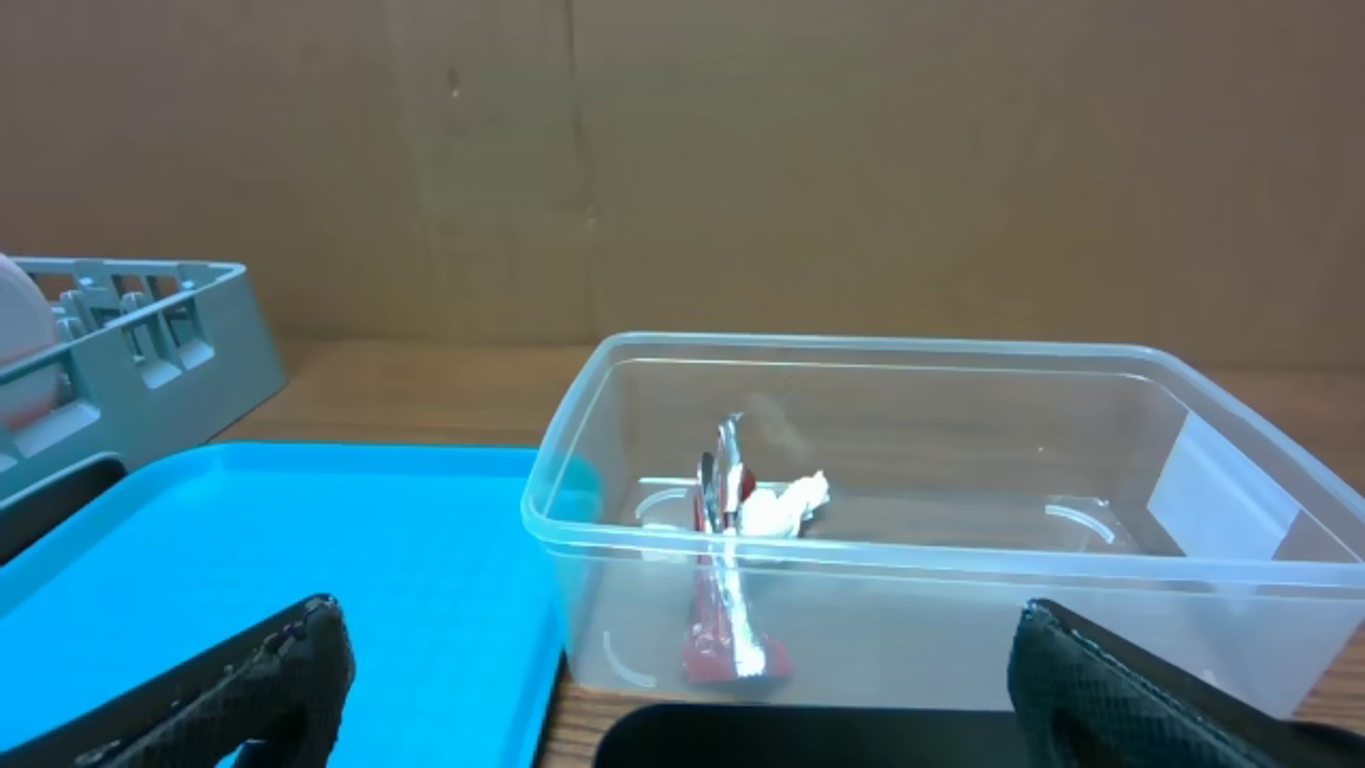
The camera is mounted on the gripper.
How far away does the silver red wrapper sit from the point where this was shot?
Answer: 27.6 cm
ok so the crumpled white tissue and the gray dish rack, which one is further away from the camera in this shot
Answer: the gray dish rack
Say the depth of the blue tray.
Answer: 35.4 cm
